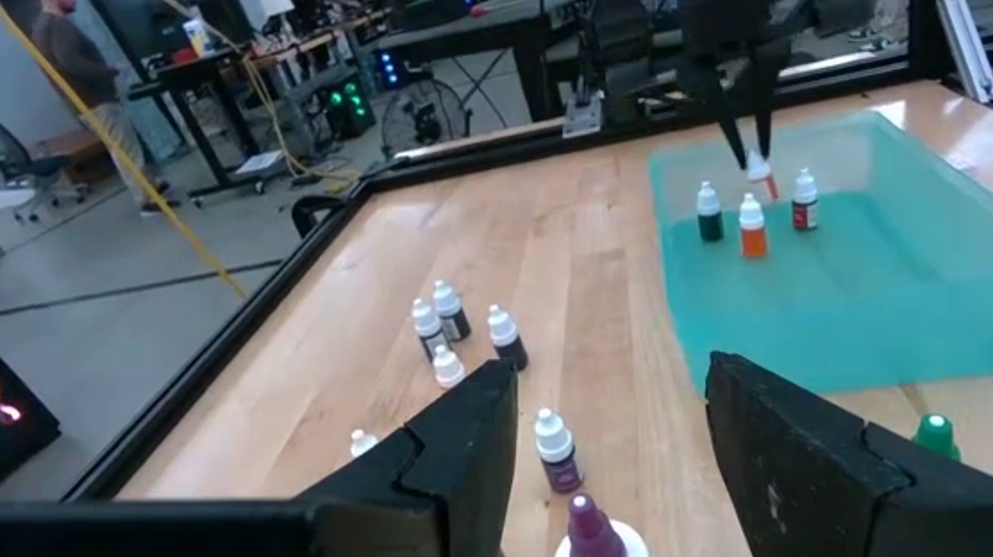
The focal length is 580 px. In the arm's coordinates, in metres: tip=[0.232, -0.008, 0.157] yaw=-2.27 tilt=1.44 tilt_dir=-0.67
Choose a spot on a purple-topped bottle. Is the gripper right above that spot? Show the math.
Purple-topped bottle: pixel (593, 540)
Going straight down, the gripper lands: below the image
Offset right in the image ≈ -0.013 m
Offset up in the image ≈ 0.009 m
Image right, in the arm's axes = (cos(yaw), sin(yaw)) = (cos(-2.27), sin(-2.27)) = (-0.644, -0.765)
Image up, in the arm's axes = (-sin(yaw), cos(yaw)) = (0.765, -0.644)
Move = offset right × image right + offset up × image up = -0.013 × (-0.644, -0.765) + 0.009 × (0.765, -0.644) = (0.015, 0.004) m
Target = tip + move = (0.232, -0.008) + (0.015, 0.004) = (0.247, -0.004) m
Distance to move = √(0.015² + 0.004²) = 0.016 m
Lined up (within 0.02 m)? 0.016 < 0.02, so yes
